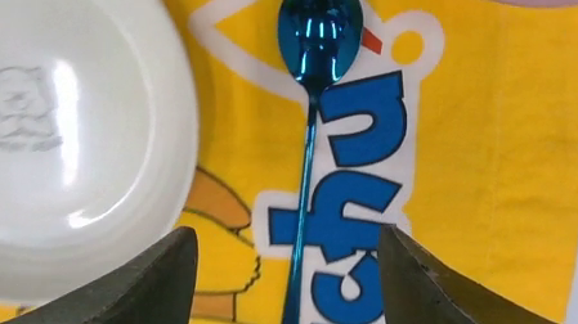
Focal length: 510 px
1. Determine if the blue spoon at (319, 13) sits right or left of the white plate at (43, 113) in the picture.
[a] right
[b] left
[a] right
2. Moving the blue spoon at (319, 13) toward the white plate at (43, 113): up or down, as seen in the picture?
[a] up
[b] down
[b] down
